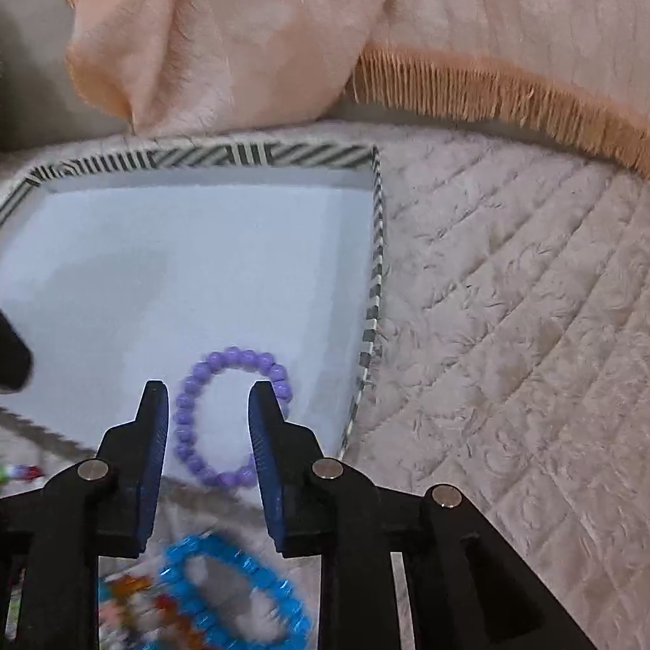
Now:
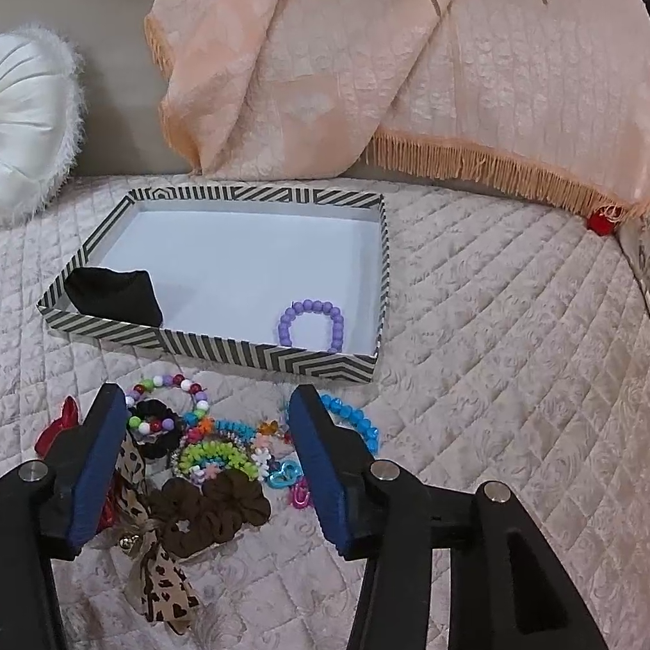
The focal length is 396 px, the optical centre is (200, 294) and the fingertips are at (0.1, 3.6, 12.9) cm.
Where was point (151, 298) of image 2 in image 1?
[18, 338]
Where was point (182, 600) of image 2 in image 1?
out of view
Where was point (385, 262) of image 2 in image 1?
[376, 262]
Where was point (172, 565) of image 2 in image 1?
out of view
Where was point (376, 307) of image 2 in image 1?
[356, 355]
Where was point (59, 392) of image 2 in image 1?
out of view
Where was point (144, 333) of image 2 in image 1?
out of view
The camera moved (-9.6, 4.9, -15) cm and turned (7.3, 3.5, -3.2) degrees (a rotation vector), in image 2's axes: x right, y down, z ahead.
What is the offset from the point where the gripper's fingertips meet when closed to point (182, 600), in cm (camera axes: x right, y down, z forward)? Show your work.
In image 1: out of view, so can't triangulate
Depth by eye ≈ 17.0 cm
Right of the camera ≈ -1.0 cm
Down from the camera ≈ 16.9 cm
Offset = (right, down, depth) - fingertips = (-1.0, 16.9, 17.0) - (0.1, 3.6, 12.9) = (-1.1, 13.3, 4.1) cm
Would closing now pinch that exact spot? no
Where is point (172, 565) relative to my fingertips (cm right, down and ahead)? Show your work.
In image 1: out of view, so can't triangulate
Depth by eye ≈ 19.5 cm
Right of the camera ≈ -1.7 cm
Down from the camera ≈ 16.2 cm
Offset = (right, down, depth) - fingertips = (-1.7, 16.2, 19.5) - (0.1, 3.6, 12.9) = (-1.8, 12.6, 6.6) cm
Would closing now pinch that exact spot? no
